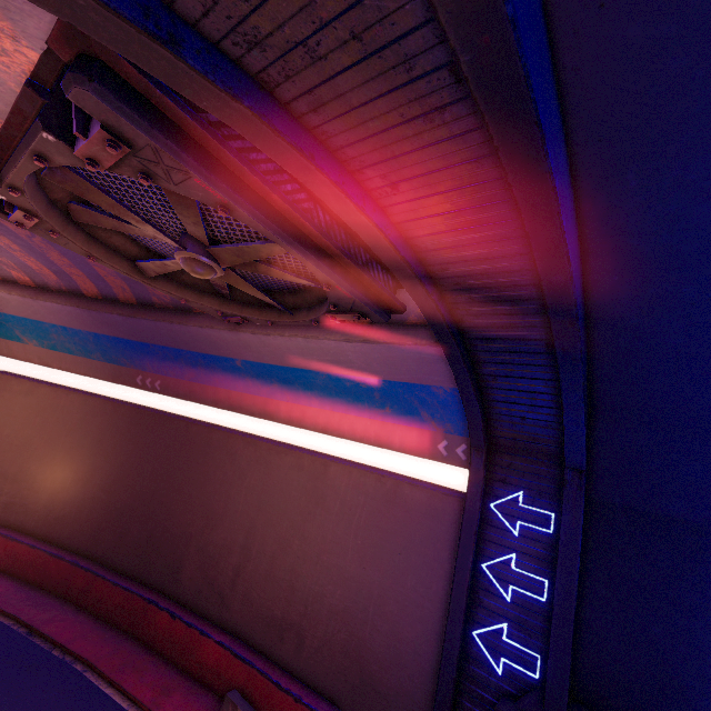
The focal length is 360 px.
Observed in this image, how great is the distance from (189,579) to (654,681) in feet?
44.5

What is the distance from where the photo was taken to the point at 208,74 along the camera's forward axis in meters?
2.86

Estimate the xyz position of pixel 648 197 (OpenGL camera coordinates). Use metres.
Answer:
(3.50, 1.89, -4.25)

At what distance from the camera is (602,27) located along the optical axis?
284 cm

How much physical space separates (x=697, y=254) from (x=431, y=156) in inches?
155

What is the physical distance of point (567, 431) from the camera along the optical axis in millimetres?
7523

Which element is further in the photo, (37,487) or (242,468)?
(37,487)

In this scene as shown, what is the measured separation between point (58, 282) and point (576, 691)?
785 inches

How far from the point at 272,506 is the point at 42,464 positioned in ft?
38.6

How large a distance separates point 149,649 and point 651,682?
14329 millimetres

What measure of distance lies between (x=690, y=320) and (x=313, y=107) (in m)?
6.25

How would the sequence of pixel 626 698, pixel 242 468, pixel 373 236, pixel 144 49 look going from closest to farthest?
pixel 144 49 < pixel 373 236 < pixel 626 698 < pixel 242 468

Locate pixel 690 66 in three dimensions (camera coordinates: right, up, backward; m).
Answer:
(2.80, 2.42, -2.97)

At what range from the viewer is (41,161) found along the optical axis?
14.0ft

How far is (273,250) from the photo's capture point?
570 centimetres

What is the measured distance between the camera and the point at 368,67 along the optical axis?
9.61 ft

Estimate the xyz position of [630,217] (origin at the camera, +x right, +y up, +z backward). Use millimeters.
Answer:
(3523, 1772, -4555)

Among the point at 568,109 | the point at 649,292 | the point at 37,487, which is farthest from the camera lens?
the point at 37,487

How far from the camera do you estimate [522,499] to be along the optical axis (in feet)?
28.1

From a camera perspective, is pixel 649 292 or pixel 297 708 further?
pixel 297 708

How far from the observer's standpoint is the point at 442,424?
32.8ft

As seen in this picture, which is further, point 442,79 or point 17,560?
point 17,560

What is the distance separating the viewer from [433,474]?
1079 centimetres
